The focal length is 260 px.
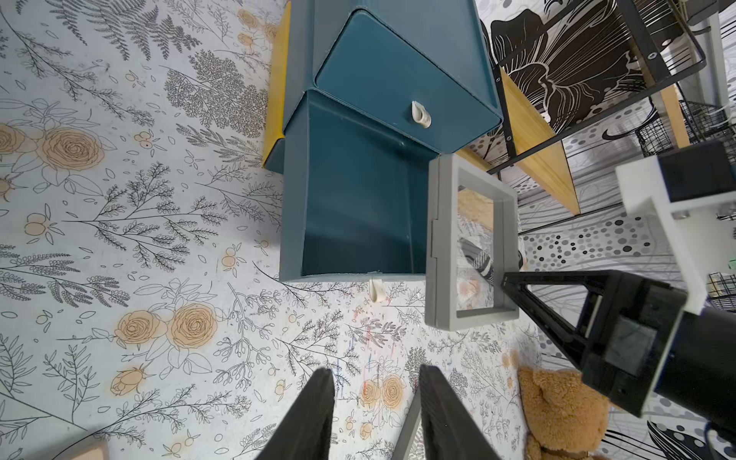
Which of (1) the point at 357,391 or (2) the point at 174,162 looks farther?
(1) the point at 357,391

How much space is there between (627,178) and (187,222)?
0.378 meters

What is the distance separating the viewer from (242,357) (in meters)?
0.268

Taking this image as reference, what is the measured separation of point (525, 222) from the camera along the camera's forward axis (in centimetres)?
87.8

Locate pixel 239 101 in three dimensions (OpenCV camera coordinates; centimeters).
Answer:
(-17.6, -16.1, 33.8)

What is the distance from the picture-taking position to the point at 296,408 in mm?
71

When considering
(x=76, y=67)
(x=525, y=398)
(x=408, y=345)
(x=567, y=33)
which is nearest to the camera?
(x=76, y=67)

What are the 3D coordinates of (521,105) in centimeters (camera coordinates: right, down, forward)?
(30.5, -24.3, 52.9)

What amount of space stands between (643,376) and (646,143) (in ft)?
2.554

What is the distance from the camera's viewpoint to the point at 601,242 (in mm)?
711

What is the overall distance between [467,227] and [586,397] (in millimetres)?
378

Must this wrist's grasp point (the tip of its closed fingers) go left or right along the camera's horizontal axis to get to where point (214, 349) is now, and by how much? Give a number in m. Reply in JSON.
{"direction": "left", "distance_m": 0.157}

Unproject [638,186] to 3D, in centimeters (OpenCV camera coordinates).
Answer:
(17.2, -2.7, 16.6)

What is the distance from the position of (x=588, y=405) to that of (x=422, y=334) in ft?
1.204

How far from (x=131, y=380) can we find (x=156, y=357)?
0.067 ft

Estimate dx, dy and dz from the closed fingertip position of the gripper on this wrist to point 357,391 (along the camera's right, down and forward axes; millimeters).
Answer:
(-20, 144, 238)

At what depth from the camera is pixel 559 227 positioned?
2.608 ft

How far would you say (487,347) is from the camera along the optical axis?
53.1 centimetres

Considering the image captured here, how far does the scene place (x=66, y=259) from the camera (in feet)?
0.695

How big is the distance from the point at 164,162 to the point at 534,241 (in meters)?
0.942

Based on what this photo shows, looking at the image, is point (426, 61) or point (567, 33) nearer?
point (426, 61)

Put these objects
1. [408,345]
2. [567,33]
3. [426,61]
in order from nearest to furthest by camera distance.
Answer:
[426,61], [408,345], [567,33]

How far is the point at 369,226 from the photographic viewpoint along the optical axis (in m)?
0.315

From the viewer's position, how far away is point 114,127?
252 millimetres

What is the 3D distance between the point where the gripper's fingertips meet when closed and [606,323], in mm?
158

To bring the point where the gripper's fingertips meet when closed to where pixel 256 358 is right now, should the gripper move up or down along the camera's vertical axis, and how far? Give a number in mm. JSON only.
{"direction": "down", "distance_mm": 77}
